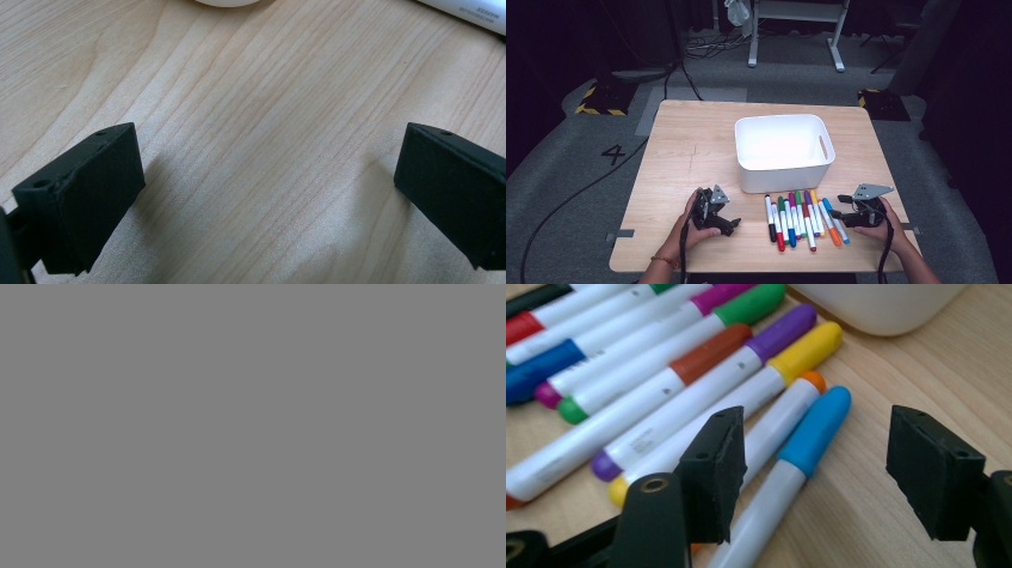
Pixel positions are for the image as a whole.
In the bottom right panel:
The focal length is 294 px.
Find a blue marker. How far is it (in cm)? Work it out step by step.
Location: (803, 447)
Endpoints: (770, 472), (796, 490)
Size in the image = √((796 − 770)² + (490 − 472)²) = 32 px
Physical size ≈ 1.4 cm
Distance = focal length × physical size / size in the image = 294 × 1.4 / 32 = 12.9 cm
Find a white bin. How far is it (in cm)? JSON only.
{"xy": [882, 286], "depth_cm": 13.2}
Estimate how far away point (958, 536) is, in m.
0.073
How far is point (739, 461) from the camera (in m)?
0.087
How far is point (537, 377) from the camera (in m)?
0.143
